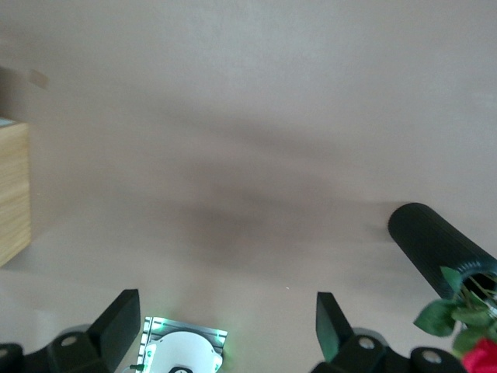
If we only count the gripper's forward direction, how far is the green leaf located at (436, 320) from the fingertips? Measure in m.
0.196 m
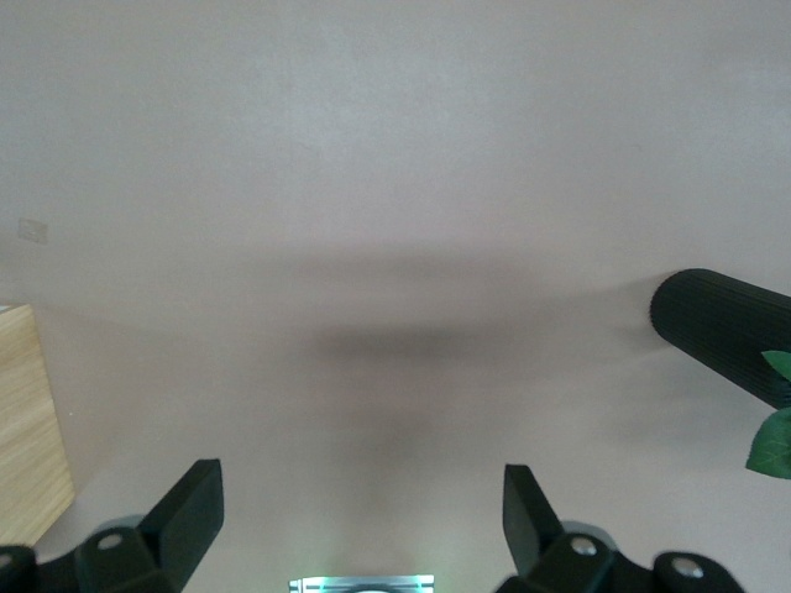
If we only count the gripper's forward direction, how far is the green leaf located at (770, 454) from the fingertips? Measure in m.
0.152 m
